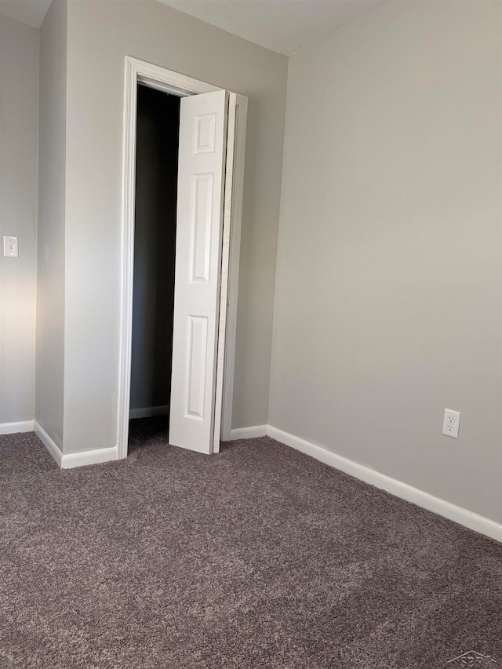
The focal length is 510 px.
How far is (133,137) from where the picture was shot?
285 centimetres

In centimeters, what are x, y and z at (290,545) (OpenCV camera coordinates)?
(16, 87, 211)

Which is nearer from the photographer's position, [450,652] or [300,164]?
[450,652]

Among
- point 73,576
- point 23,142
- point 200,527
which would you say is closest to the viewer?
point 73,576

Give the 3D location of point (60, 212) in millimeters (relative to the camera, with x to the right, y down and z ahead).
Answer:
(-1039, -664, 2789)

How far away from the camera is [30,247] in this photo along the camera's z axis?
3.30 meters

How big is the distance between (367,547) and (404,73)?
7.55 ft

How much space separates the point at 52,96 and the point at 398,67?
1919 millimetres

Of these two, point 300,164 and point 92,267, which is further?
point 300,164

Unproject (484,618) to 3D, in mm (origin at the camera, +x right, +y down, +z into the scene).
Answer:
(774, 941, 1693)

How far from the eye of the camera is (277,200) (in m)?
3.47

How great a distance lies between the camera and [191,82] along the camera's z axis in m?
3.02

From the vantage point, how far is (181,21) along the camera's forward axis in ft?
9.64

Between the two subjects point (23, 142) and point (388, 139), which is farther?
point (23, 142)

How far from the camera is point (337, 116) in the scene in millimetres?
3035

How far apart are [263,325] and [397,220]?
121cm

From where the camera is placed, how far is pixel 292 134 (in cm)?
338

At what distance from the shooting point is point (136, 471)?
111 inches

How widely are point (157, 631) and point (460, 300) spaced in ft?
6.04

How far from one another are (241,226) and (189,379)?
105cm

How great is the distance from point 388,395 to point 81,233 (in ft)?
6.14

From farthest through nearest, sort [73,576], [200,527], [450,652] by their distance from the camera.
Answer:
1. [200,527]
2. [73,576]
3. [450,652]

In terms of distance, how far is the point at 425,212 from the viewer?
254 centimetres
